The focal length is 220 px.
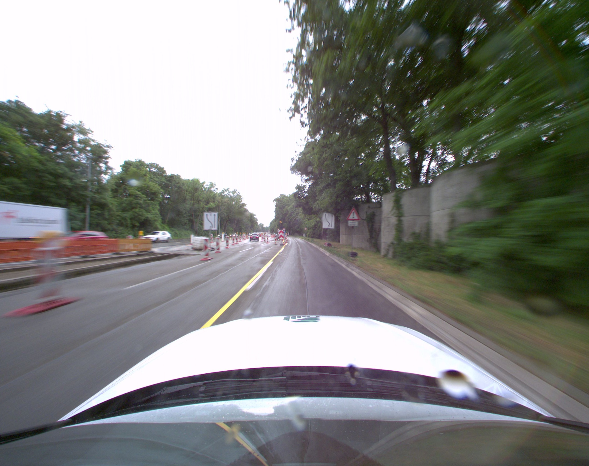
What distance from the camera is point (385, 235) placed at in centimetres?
1361

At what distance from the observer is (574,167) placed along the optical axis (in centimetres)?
417

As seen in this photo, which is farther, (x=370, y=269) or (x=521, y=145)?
(x=370, y=269)

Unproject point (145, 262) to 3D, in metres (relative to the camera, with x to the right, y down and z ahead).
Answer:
(-8.79, 1.74, 12.67)

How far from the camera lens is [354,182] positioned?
1989cm

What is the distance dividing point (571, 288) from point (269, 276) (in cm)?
684

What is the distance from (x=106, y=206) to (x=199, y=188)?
2613 centimetres

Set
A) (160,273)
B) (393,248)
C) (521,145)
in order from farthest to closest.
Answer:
(393,248)
(160,273)
(521,145)

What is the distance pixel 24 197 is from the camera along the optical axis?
21680 millimetres

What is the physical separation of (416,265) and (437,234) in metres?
2.15

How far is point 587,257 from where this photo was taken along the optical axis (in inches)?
150

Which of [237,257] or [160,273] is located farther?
[237,257]

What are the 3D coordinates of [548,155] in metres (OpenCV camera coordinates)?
(3.90, -1.17, 3.44)

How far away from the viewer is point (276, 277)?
7700mm

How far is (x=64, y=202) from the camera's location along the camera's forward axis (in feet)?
73.1

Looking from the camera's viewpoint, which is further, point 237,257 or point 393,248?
point 237,257

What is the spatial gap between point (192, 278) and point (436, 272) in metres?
8.32

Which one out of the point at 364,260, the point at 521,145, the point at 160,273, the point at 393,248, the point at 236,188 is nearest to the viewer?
the point at 521,145

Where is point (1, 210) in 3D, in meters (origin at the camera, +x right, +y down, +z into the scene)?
(-20.42, -1.45, 15.12)

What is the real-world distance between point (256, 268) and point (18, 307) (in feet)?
21.0

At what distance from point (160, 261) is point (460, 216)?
15.1 meters

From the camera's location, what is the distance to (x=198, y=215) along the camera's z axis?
5583 centimetres

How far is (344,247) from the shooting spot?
2091cm
